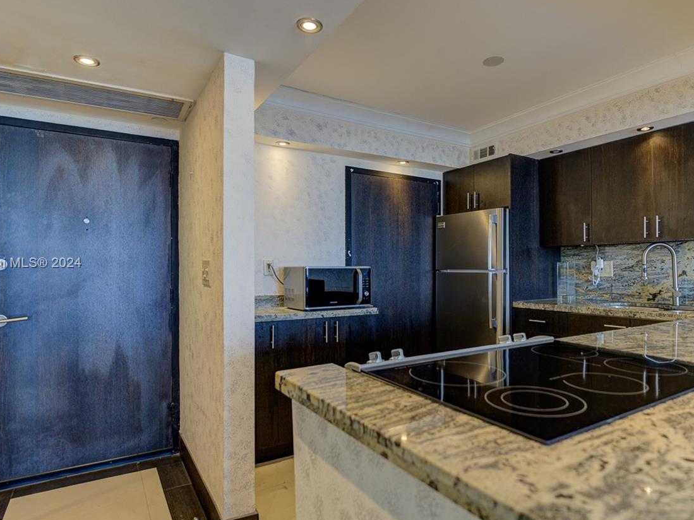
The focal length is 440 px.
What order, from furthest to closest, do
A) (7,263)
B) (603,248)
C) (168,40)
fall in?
1. (603,248)
2. (7,263)
3. (168,40)

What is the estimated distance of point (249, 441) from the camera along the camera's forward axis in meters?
2.08

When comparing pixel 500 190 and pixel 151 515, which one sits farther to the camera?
pixel 500 190

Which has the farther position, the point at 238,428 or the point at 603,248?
the point at 603,248

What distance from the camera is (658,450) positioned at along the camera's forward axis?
1.96 feet

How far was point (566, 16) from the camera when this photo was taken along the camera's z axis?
7.30 ft

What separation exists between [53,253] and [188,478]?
1615 mm

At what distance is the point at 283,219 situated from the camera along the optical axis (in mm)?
3510

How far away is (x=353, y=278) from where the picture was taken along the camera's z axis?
10.5 feet

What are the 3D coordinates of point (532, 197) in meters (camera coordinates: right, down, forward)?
(1.63, -0.55, 3.69)

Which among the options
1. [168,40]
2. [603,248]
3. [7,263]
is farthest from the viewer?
[603,248]

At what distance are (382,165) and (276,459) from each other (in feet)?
8.29

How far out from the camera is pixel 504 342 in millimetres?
1484

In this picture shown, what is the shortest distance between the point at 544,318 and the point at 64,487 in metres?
3.33

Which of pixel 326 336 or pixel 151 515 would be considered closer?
pixel 151 515

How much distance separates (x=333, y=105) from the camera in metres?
3.50

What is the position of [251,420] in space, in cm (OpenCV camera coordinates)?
(-43, 75, 209)

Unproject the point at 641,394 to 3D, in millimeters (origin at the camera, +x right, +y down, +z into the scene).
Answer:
(622, 283, 868)

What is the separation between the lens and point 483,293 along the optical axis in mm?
3558

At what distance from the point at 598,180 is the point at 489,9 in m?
1.77

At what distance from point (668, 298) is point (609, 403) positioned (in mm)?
2885

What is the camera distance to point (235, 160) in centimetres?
209

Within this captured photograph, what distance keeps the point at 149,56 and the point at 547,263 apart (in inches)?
130
